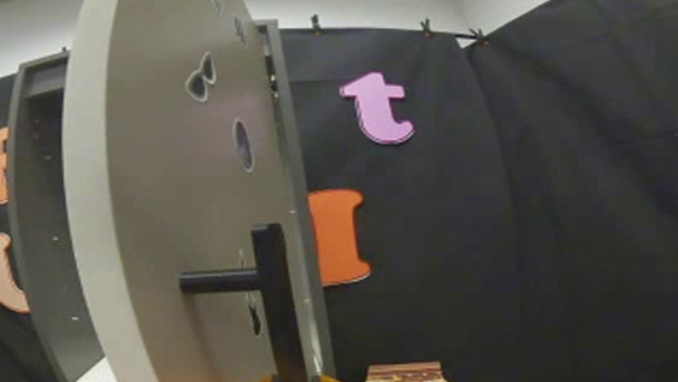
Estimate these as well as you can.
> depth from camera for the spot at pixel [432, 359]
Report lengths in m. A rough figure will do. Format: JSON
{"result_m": 0.97}
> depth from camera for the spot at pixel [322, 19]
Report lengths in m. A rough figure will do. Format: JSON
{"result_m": 1.20}
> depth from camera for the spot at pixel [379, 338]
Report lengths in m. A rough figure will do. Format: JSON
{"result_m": 0.97}
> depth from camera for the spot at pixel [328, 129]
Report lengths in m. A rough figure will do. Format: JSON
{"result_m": 1.03}
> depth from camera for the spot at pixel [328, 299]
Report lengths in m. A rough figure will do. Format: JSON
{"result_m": 0.97}
